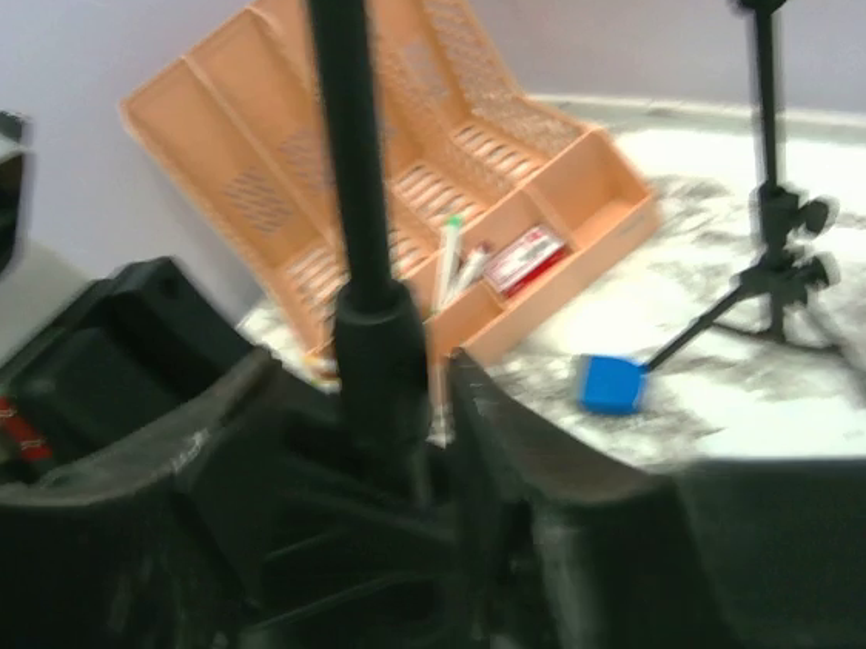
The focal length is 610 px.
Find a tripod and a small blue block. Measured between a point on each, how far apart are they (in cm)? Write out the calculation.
Tripod: at (788, 278), depth ≈ 36.3 cm
Small blue block: at (612, 383), depth ≈ 45.1 cm
Difference in the image plane ≈ 10.8 cm
Depth difference = 45.1 - 36.3 = 8.8 cm
Distance = √(difference in the image plane² + depth difference²) = √(10.8² + 8.8²) = 13.9 cm
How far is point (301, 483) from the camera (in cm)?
15.7
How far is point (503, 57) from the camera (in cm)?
75.3
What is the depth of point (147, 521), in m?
0.068
